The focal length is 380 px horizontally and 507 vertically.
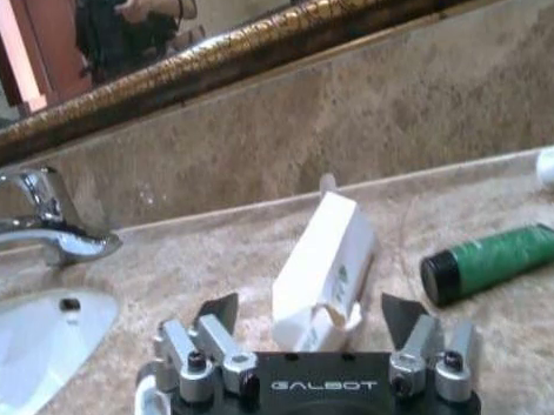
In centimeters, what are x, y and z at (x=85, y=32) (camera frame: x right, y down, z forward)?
(-78.7, -54.0, 157.2)

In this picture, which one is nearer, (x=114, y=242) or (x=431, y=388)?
(x=431, y=388)

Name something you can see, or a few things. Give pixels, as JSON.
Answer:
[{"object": "white packet", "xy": [322, 269]}]

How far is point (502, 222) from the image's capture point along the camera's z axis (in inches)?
12.11

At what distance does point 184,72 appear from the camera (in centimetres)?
51.7

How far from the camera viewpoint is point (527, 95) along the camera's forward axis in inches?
15.03

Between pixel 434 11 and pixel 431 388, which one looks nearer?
pixel 431 388

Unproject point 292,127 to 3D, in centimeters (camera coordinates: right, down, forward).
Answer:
(1.9, -7.8, 49.2)

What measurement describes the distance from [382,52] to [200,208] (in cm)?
31.3

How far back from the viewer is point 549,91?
0.373 metres

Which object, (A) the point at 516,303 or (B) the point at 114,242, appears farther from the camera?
(B) the point at 114,242

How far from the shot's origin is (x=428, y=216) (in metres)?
0.355

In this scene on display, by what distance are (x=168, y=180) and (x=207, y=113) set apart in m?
0.112

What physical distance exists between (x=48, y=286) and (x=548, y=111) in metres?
0.662

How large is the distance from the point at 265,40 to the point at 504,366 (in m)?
0.365

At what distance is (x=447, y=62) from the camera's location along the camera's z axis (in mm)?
403

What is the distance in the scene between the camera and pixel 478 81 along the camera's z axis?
15.59 inches

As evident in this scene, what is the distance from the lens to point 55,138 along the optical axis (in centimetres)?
66.0
